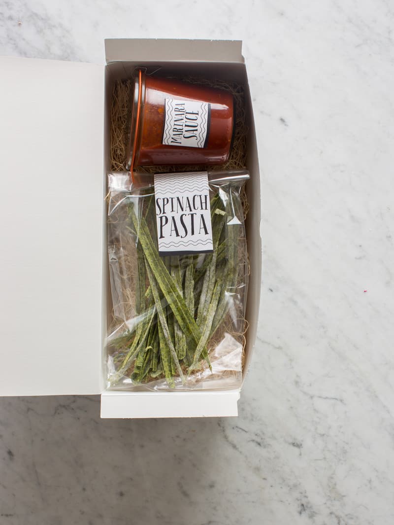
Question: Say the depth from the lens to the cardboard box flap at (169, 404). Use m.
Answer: 0.542m

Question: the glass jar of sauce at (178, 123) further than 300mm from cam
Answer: Yes

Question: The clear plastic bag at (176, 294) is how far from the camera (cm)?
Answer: 59.6cm

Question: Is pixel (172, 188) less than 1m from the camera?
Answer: Yes

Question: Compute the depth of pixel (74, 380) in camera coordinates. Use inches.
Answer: 21.6in

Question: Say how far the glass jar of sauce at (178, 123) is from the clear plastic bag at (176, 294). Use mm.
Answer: 176mm

